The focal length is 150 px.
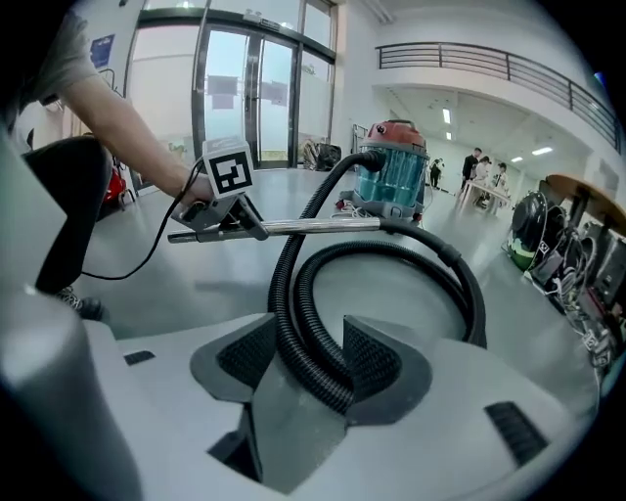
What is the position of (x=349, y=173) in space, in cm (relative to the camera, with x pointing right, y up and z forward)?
(78.4, 135.8, 261.7)

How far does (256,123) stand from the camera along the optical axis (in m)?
1.921

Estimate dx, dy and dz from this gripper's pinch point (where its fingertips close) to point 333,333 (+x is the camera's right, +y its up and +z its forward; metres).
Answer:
(0.050, -0.104, 0.130)

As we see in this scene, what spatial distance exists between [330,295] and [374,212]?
18.38 inches

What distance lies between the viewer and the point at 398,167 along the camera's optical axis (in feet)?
1.611

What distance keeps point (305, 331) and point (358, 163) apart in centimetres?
53.6

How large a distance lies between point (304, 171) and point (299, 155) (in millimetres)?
657

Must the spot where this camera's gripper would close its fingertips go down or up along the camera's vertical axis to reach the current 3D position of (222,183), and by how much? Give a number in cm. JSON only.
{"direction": "up", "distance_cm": 13.9}

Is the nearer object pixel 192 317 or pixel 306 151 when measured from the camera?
pixel 192 317

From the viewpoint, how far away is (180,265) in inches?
13.69

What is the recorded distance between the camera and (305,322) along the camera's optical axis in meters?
0.230

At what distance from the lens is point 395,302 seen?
0.289 m

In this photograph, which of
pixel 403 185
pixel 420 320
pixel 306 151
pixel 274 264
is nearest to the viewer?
pixel 420 320

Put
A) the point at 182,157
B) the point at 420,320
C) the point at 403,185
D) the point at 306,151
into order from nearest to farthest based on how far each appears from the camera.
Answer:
the point at 420,320
the point at 403,185
the point at 182,157
the point at 306,151

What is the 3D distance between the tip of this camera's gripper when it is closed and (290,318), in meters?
0.153

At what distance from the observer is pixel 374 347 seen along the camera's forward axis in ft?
0.207

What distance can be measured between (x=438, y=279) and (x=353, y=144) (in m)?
3.787

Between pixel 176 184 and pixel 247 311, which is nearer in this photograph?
pixel 176 184

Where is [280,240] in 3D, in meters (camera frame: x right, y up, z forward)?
(-0.095, 0.015, 0.490)

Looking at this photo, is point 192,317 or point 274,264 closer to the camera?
point 192,317

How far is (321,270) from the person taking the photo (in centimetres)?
37.1

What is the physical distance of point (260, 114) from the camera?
1877 millimetres

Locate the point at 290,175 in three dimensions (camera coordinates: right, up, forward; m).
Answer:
(-0.246, 0.913, 1.845)

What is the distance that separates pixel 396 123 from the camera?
0.434 meters

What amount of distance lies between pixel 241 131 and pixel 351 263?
8.492 feet

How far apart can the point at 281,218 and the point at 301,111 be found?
2.929m

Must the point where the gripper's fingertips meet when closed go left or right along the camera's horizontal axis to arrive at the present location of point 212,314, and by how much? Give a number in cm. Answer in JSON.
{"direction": "left", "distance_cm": 18.3}
